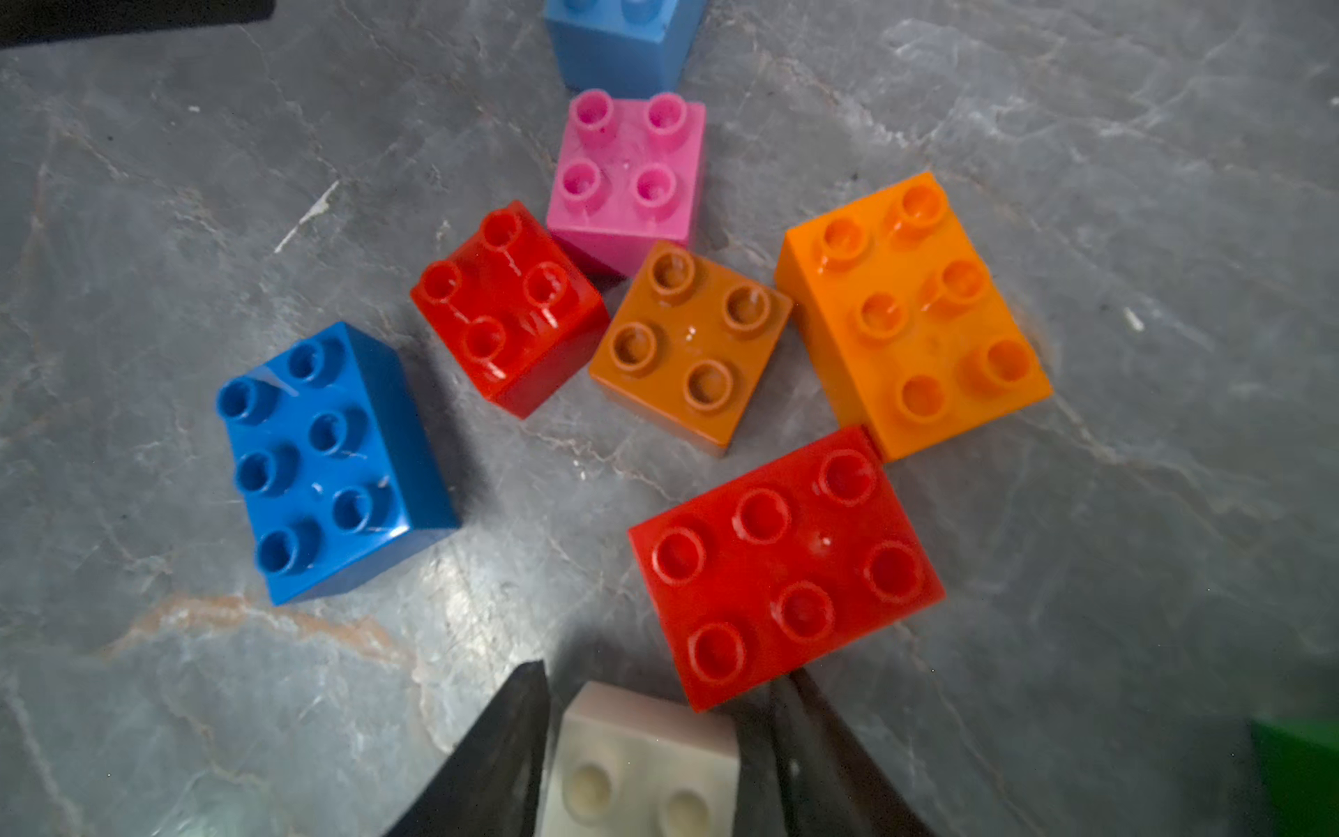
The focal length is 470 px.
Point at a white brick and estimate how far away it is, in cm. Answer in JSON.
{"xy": [645, 761], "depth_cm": 7.8}
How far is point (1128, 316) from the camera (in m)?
0.104
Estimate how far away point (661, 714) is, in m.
0.088
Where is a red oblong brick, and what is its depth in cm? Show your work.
Position in the image: (785, 565)
Opposite edges: (660, 623), (902, 509)
Span in pixels = sqrt((902 - 660)**2 + (623 - 509)**2) = 268 px
Real span ~ 4.7 cm
Depth = focal length * real span / span in pixels = 470 * 4.7 / 268 = 8.2 cm
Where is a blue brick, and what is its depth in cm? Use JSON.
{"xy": [333, 463], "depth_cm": 9.7}
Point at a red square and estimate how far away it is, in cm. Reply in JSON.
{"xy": [507, 307], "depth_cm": 10.0}
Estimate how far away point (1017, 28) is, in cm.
12.1
